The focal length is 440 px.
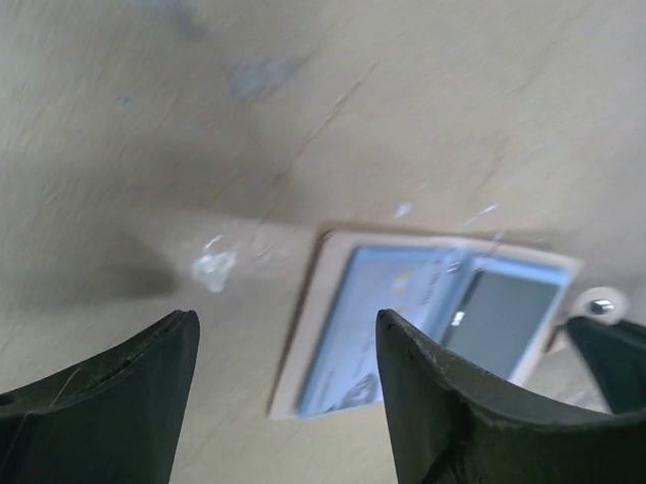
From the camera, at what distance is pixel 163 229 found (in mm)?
144

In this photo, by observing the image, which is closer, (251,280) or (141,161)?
(141,161)

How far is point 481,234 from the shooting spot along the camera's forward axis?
0.735ft

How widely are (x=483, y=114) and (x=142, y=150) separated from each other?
13.9 cm

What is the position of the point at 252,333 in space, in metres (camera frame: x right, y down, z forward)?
(-0.030, 0.039, 0.183)

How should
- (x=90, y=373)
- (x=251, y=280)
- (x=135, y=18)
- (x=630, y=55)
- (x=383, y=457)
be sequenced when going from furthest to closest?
(x=383, y=457)
(x=630, y=55)
(x=251, y=280)
(x=135, y=18)
(x=90, y=373)

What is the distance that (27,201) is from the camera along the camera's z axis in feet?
0.40

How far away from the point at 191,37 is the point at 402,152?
0.297 ft

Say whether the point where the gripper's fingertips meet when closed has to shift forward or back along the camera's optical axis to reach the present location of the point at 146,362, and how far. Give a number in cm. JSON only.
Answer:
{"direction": "back", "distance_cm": 5.0}

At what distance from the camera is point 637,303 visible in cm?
35.8

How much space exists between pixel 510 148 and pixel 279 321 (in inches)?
5.22

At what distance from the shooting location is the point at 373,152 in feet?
0.56

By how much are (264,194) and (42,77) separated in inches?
2.92

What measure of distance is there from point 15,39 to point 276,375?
15.9 centimetres

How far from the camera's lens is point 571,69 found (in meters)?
0.20

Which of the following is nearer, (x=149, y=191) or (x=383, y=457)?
(x=149, y=191)

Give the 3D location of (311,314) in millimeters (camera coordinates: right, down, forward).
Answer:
(-5, 32, 194)

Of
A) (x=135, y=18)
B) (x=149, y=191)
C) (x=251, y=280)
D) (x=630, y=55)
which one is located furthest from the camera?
(x=630, y=55)

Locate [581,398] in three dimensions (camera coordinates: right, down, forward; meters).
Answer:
(0.239, 0.145, 0.403)

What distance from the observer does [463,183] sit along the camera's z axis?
201mm

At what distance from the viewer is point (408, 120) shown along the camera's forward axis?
170mm

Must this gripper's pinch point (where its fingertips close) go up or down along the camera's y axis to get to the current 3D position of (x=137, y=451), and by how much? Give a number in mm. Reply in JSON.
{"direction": "down", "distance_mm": 20}

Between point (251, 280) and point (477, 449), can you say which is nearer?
point (477, 449)

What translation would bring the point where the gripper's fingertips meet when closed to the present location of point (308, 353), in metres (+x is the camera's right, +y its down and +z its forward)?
(0.006, 0.026, 0.057)

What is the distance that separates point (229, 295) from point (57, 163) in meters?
0.08

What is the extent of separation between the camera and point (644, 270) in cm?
33.5

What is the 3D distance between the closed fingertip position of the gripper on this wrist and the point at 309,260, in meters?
0.04
